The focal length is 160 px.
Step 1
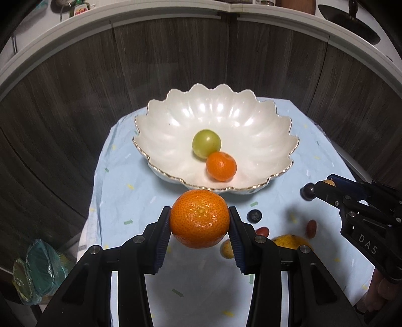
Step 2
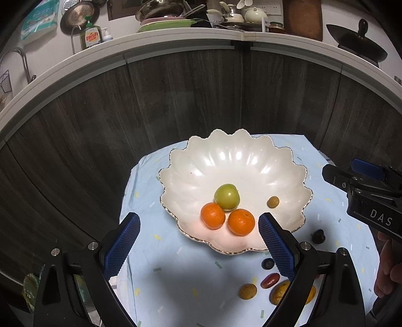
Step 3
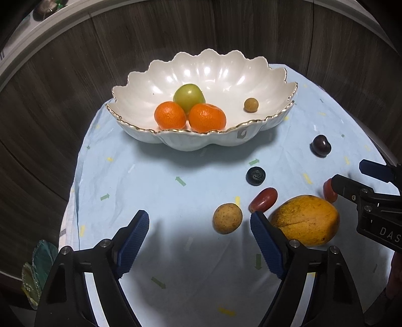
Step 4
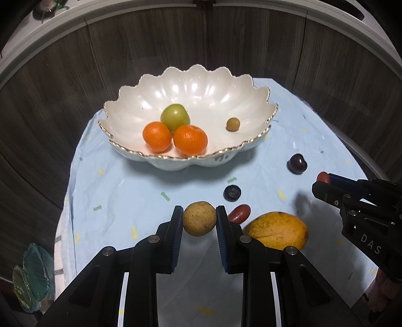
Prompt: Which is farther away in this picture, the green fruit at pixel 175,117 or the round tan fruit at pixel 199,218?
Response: Of the pair the green fruit at pixel 175,117 and the round tan fruit at pixel 199,218, the one farther out is the green fruit.

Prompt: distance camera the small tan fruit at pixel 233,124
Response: From where the picture was taken, the small tan fruit at pixel 233,124 is about 235 millimeters away.

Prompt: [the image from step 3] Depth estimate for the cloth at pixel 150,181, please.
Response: The camera sees the cloth at pixel 150,181 at a depth of 176 millimeters.

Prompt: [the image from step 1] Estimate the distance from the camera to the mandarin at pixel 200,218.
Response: Looking through the camera, the mandarin at pixel 200,218 is about 94 millimeters away.

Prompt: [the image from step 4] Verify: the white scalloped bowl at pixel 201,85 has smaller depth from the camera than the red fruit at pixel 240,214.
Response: No.

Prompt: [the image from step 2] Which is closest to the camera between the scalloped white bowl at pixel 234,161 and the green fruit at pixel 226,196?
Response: In the depth comparison of the scalloped white bowl at pixel 234,161 and the green fruit at pixel 226,196, the closer one is the green fruit.

